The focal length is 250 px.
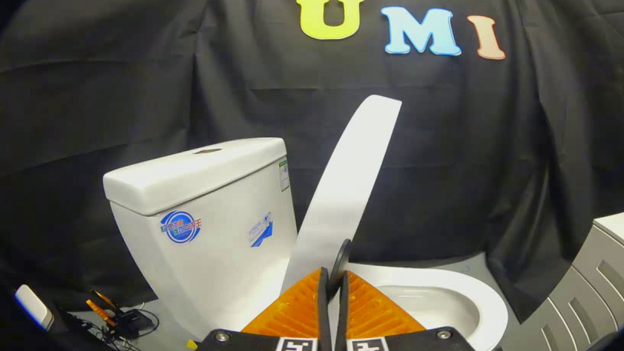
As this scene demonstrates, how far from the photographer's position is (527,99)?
76.0 centimetres

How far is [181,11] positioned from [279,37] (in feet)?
1.656

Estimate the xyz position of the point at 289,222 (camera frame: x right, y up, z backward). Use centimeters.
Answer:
(-4.4, -10.2, -46.6)

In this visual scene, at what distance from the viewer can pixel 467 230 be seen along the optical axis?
99.6 centimetres

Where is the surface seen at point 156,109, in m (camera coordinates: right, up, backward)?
(-0.579, 0.265, -0.769)

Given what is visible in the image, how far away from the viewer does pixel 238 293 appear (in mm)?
278

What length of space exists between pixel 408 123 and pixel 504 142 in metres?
0.483

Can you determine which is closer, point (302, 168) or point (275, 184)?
point (275, 184)

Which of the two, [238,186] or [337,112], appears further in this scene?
[337,112]

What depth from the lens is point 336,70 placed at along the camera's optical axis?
3.090ft

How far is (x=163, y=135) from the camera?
2.633 ft

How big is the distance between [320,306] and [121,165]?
0.851 m

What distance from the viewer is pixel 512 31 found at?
0.729 metres

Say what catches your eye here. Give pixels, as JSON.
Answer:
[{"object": "white lid", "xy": [346, 179]}, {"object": "small dark ring-shaped handle", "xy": [343, 254]}]

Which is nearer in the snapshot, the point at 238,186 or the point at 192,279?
the point at 192,279

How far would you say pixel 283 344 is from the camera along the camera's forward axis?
6.8 cm

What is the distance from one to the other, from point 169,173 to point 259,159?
0.540 ft

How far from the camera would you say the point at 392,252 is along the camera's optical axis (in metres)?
1.053
